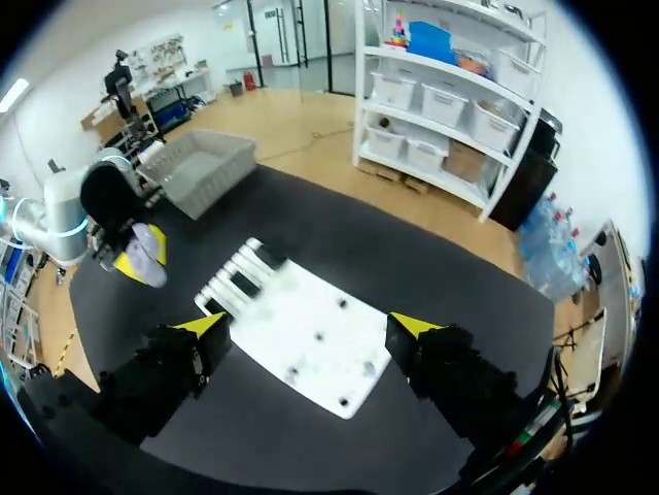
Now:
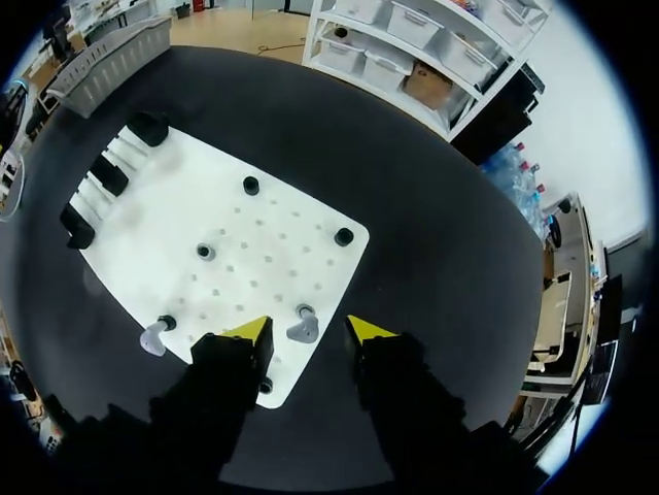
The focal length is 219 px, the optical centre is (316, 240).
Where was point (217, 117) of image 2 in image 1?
[315, 252]
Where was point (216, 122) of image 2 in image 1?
[315, 256]
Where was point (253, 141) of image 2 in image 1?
[340, 273]
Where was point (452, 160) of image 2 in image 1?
[466, 265]
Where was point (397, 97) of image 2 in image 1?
[440, 177]
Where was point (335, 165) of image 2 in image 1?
[388, 288]
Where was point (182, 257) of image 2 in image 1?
[304, 339]
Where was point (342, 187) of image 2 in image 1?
[391, 301]
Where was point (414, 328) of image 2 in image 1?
hidden
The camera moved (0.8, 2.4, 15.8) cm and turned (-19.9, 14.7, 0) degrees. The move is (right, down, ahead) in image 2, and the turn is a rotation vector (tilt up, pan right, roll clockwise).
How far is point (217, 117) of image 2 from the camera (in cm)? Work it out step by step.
Match in image 1: (315, 252)
Lens distortion: too large to triangulate
Depth ~ 18.4 cm
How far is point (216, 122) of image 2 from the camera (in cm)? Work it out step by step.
Match in image 1: (315, 256)
Lens distortion: too large to triangulate
Depth ~ 18.2 cm
